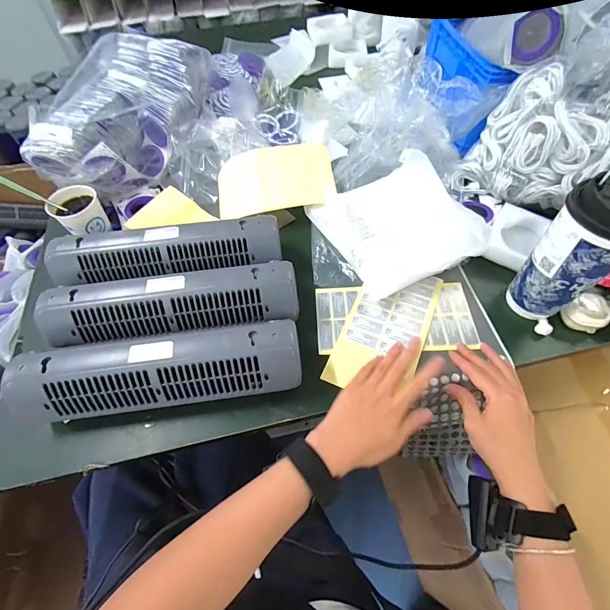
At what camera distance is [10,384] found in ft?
1.14

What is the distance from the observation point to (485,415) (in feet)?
1.20

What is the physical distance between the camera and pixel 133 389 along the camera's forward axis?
1.160 feet

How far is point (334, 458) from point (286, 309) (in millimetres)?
183

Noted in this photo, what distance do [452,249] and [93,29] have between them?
5.899 ft

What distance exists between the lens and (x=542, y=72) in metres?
0.44

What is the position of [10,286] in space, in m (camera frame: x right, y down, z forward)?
(-0.541, -0.034, 0.605)

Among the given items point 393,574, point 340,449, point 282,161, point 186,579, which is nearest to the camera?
point 186,579

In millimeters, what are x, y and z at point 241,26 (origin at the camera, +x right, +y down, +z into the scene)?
(-278, -1229, 1455)

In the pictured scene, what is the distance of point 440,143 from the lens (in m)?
0.61

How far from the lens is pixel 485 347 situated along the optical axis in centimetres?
42.2

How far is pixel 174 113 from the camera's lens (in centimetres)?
59.0

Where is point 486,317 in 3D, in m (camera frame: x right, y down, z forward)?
(0.249, 0.018, 0.452)

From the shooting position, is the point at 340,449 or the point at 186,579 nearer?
the point at 186,579

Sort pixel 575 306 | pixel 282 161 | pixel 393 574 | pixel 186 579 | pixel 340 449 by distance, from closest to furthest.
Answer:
pixel 186 579 → pixel 340 449 → pixel 575 306 → pixel 282 161 → pixel 393 574

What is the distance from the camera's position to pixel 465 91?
0.52m

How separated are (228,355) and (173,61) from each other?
577 mm

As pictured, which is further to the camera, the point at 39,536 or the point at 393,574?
the point at 393,574

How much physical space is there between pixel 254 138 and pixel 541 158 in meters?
0.49

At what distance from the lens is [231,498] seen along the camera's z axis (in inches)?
11.52

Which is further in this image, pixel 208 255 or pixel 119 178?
pixel 119 178

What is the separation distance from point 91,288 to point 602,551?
68.5cm

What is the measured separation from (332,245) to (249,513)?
36.4 centimetres
